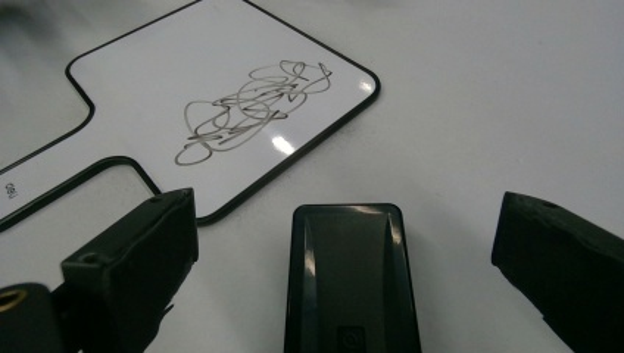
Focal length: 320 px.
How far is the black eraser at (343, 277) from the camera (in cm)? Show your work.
Physical size ≈ 4.8 cm
Edge pixels: (289, 277), (409, 277)
Size in pixels = 409 − 289 = 120 px
Depth = focal length × physical size ÷ size in pixels = 320 × 4.8 ÷ 120 = 12.8 cm
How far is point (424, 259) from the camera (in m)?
0.157
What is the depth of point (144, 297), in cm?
6.5
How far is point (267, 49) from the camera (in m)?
0.250
